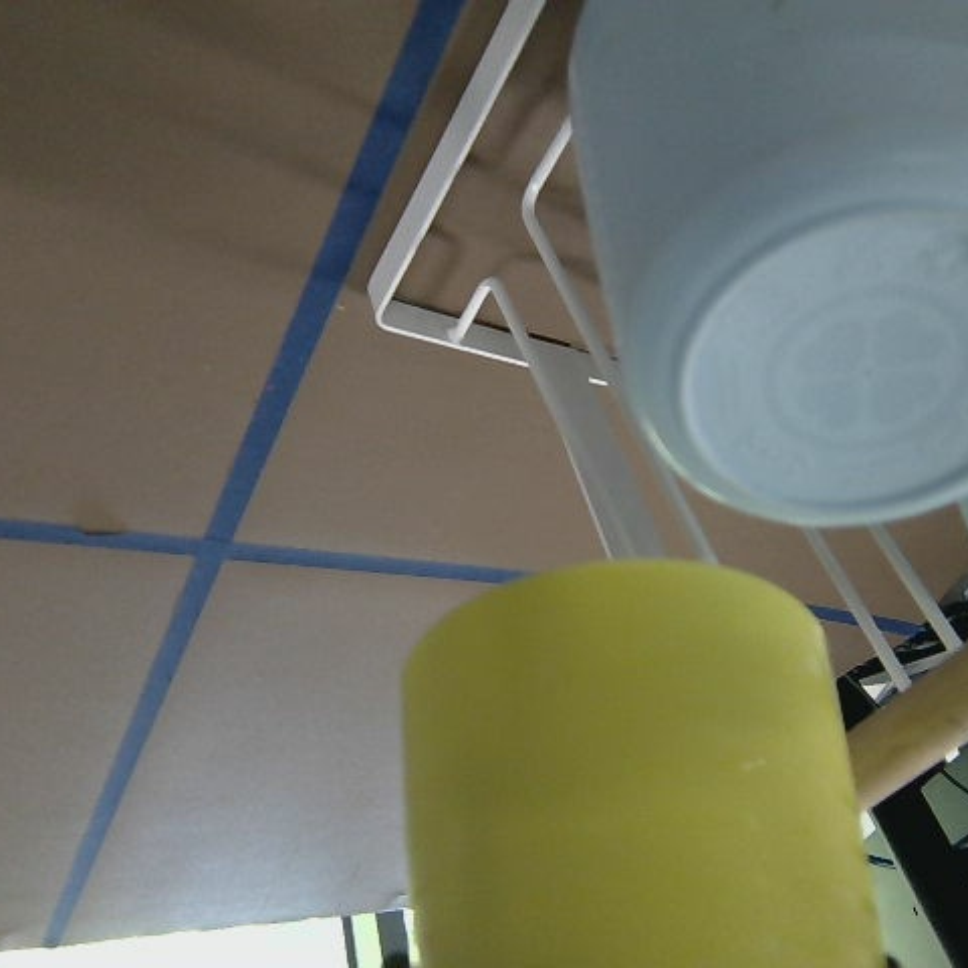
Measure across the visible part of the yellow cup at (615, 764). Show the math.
Real span: about 5.7 cm
Edges: (406, 764), (848, 764)
Apparent span = 848 - 406 = 442 px
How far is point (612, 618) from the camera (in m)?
0.110
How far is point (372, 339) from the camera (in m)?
0.287
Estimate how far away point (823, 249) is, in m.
0.096
